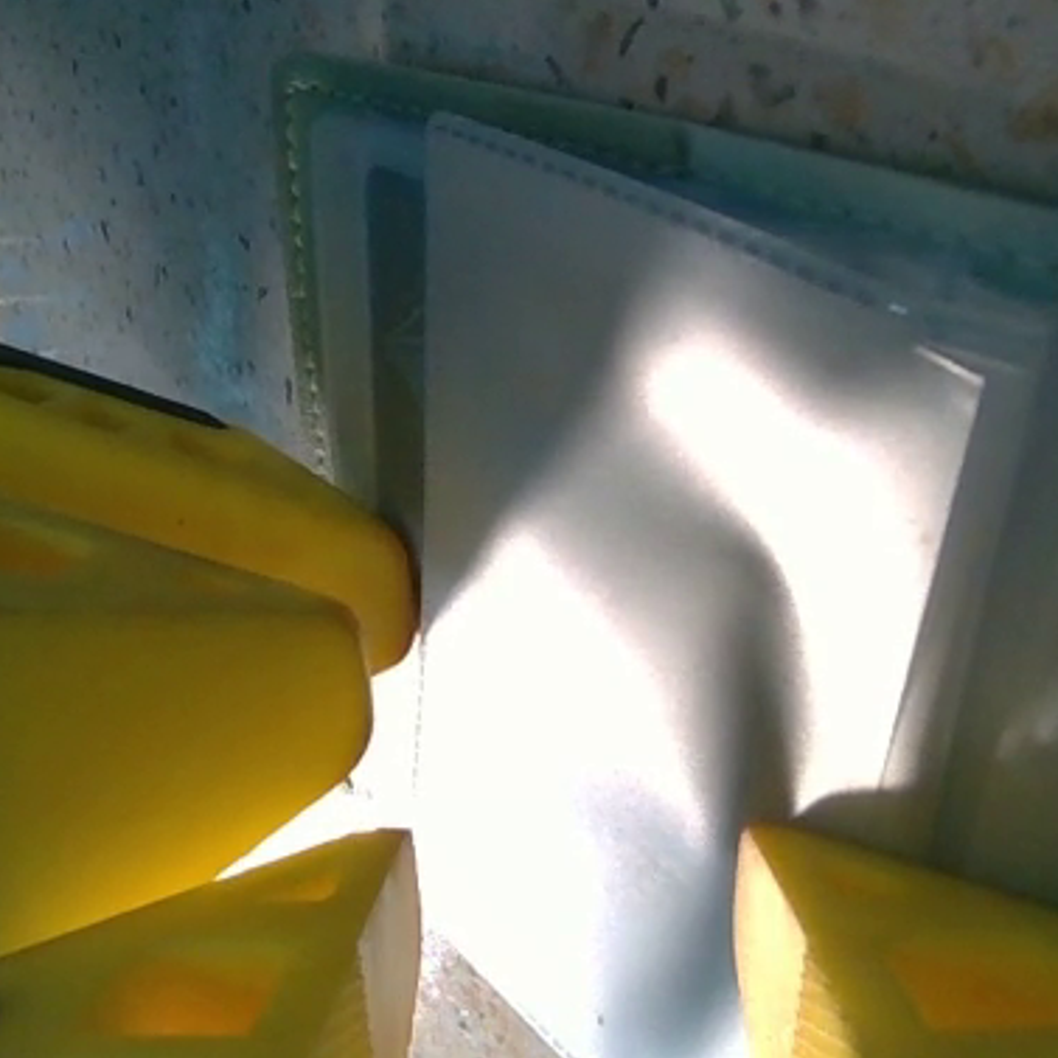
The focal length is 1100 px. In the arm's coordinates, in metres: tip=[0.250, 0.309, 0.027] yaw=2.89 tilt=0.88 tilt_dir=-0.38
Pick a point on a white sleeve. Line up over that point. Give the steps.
White sleeve: pixel (672, 635)
Where the gripper would land: (675, 825)
Gap right in the image ≈ 0.000 m
Gap up in the image ≈ 0.020 m
Image right, in the arm's axes = (cos(yaw), sin(yaw)) = (cos(2.89), sin(2.89)) = (-0.969, 0.249)
Image up, in the arm's axes = (-sin(yaw), cos(yaw)) = (-0.249, -0.969)
Move = gap right × image right + gap up × image up = 0.000 × (-0.969, 0.249) + 0.020 × (-0.249, -0.969) = (-0.005, -0.019) m
Target = tip + move = (0.250, 0.309) + (-0.005, -0.019) = (0.245, 0.290) m
Distance to move = √((-0.005)² + (-0.019)²) = 0.01965 m
Lined up before moving (within 0.02 m)? 0.01965 < 0.02, so yes
